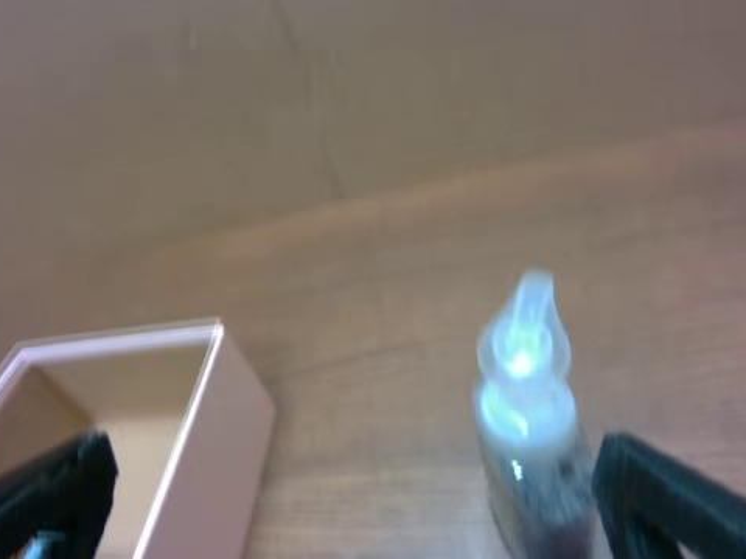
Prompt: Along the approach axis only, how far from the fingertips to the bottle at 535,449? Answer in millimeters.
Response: Roughly 95 mm

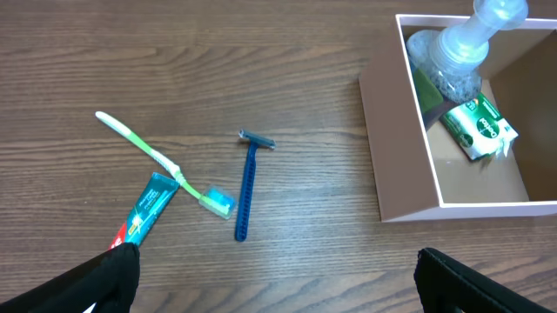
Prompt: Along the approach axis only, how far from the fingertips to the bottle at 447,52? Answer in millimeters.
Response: Roughly 176 mm

